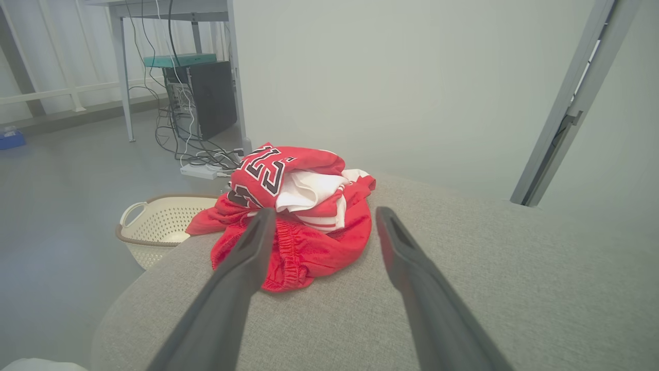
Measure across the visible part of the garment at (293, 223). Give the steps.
Real span ≈ 16.4 cm
Edges: (234, 172), (344, 266)
Apparent span = √((344 − 234)² + (266 − 172)²) = 145 px
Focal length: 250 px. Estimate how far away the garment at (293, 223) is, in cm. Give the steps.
Distance = focal length × real span / apparent span = 250 × 16.4 / 145 = 28.3 cm
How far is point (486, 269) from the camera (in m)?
0.289
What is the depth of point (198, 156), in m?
1.414
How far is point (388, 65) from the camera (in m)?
0.686
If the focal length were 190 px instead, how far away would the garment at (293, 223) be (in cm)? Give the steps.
Distance = focal length × real span / apparent span = 190 × 16.4 / 145 = 21.5 cm
